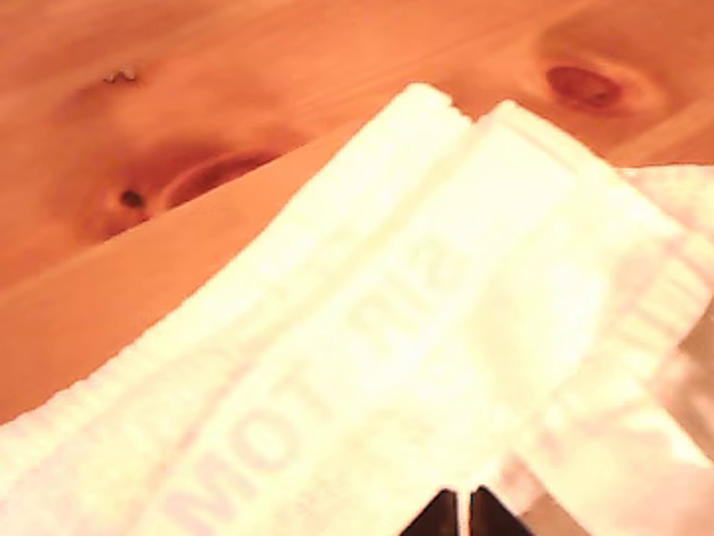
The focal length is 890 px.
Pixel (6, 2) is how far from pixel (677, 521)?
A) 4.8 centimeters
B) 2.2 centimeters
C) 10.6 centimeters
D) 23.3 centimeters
D

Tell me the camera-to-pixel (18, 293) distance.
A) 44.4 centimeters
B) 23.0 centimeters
B

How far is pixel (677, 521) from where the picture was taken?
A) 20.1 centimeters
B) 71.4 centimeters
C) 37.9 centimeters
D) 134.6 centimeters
A

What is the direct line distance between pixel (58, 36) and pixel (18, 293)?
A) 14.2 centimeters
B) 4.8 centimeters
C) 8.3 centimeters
C

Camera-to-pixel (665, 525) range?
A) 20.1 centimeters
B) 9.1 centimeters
A

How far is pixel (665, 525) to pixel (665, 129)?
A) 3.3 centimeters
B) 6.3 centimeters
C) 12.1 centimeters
C

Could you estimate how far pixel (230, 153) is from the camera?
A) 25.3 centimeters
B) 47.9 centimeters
A

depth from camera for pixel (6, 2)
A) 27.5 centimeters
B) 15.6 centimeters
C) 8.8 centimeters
A

